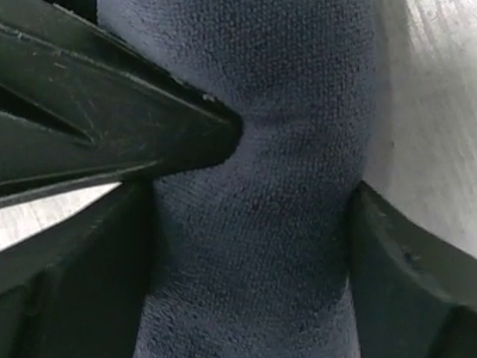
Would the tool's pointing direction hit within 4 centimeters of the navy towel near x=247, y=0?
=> Nope.
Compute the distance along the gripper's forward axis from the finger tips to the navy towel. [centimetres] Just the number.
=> 1.1
